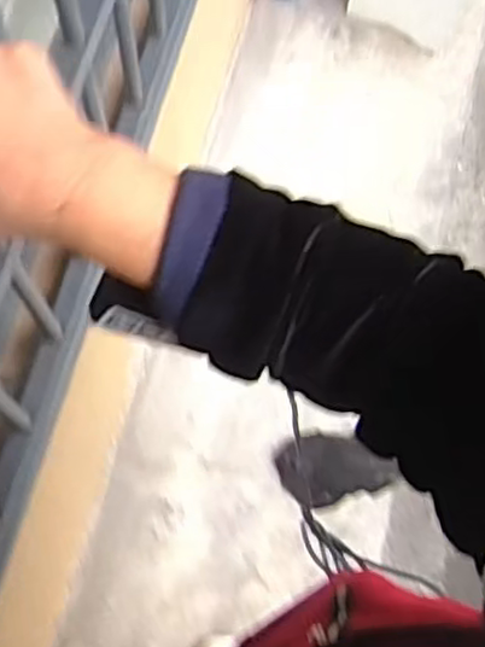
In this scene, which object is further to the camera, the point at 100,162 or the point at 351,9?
the point at 351,9

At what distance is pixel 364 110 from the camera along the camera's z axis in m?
1.746

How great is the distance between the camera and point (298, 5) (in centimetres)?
177.6

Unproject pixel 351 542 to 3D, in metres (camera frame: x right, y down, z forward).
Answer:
(0.192, 0.386, 1.458)

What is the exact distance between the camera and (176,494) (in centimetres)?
148.6

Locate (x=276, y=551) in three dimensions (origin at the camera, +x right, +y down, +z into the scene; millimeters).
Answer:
(61, 400, 1459)

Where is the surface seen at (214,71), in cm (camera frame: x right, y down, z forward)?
(-5.8, -51.3, 167.9)

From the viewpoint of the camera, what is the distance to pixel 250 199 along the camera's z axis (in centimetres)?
39.5

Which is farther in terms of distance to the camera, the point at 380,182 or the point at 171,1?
the point at 380,182

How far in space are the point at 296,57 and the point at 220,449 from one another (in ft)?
2.802

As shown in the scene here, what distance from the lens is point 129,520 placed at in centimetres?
147.5

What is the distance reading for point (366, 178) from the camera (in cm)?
170.3

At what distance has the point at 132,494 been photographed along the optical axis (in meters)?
1.486

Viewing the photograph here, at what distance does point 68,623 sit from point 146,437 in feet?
1.120

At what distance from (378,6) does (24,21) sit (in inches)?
34.79

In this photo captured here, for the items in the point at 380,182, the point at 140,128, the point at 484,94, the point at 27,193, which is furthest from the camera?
the point at 484,94

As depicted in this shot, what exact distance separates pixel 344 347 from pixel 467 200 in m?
1.486

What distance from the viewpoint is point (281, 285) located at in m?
0.377

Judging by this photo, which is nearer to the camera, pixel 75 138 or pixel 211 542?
pixel 75 138

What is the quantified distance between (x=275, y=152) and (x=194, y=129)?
0.570 ft

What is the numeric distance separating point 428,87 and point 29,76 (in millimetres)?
1494

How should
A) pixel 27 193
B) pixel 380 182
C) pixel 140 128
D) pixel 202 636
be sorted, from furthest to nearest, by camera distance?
1. pixel 380 182
2. pixel 202 636
3. pixel 140 128
4. pixel 27 193

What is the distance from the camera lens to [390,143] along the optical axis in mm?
1713
